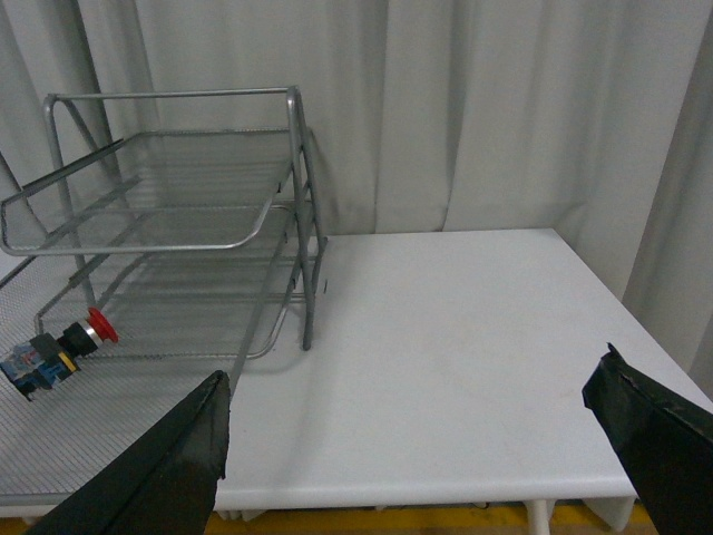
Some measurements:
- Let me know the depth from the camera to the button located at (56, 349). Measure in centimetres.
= 34.9
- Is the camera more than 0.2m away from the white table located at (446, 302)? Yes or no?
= Yes.
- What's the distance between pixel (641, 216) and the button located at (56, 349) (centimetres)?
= 72.9
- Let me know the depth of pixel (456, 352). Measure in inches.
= 19.4
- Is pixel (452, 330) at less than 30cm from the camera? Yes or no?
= No.
